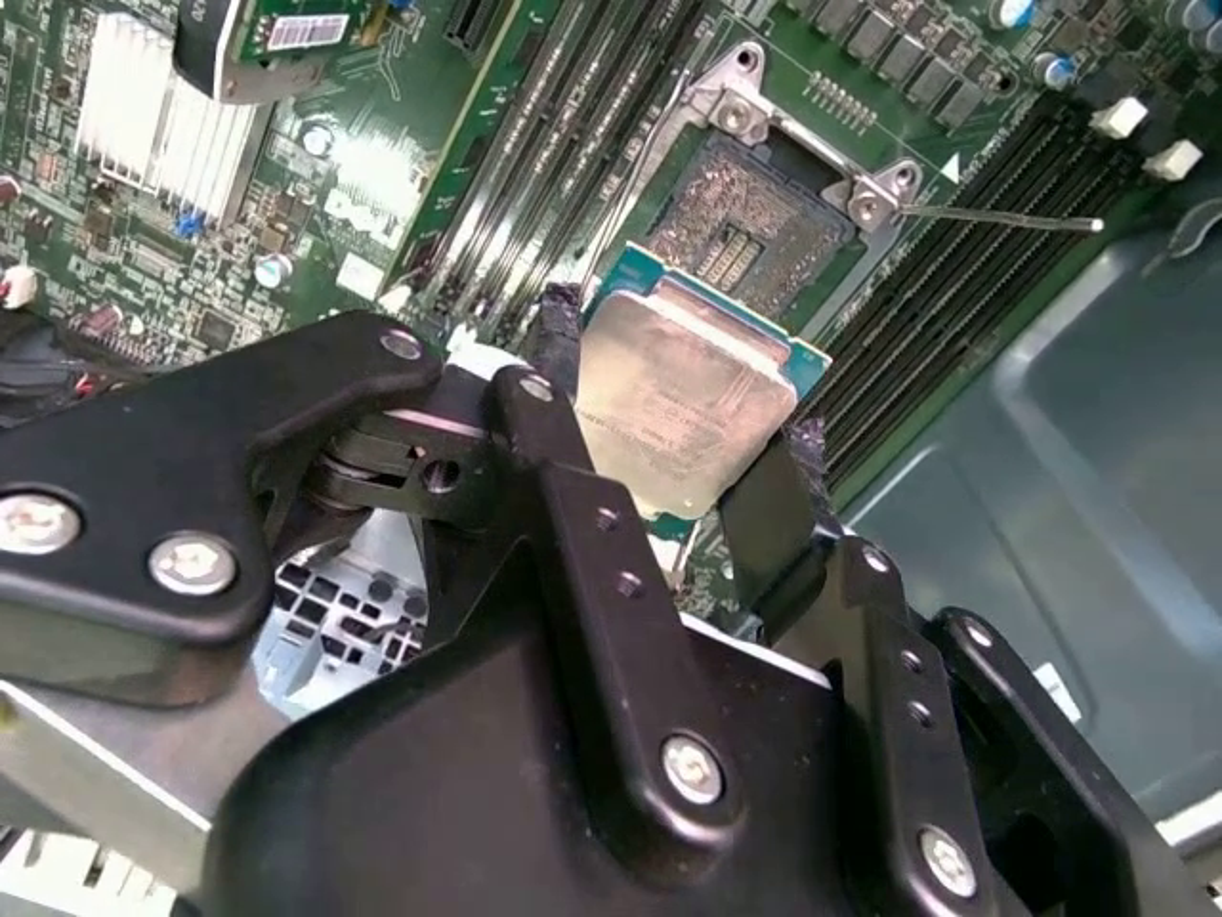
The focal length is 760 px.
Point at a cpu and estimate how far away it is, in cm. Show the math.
Location: (686, 400)
Opposite edges: (581, 336), (761, 452)
Apparent size = √((761 - 581)² + (452 - 336)²) = 214 px
Real size ≈ 4.3 cm
Distance = focal length × real size / apparent size = 760 × 4.3 / 214 = 15.3 cm
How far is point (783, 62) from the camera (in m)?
0.20
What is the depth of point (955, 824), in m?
0.07
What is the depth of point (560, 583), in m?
0.08
